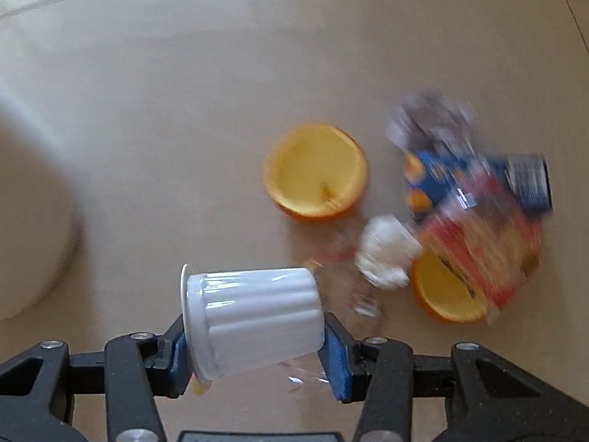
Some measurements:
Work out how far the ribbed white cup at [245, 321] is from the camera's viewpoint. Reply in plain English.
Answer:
The ribbed white cup at [245, 321] has a depth from the camera of 118 millimeters.
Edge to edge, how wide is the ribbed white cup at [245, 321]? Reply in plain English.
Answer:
In reality, the ribbed white cup at [245, 321] is 41 millimeters wide.
